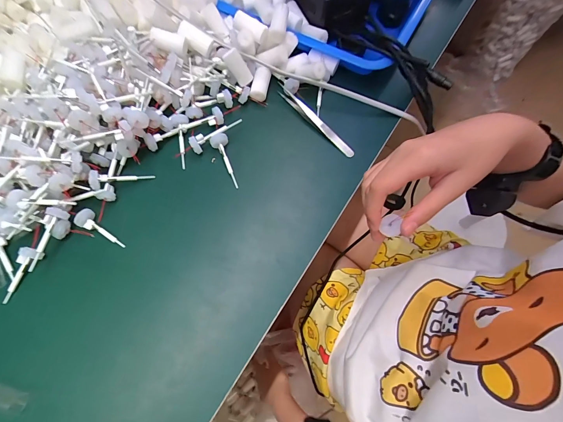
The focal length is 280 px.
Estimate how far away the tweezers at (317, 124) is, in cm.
35.5
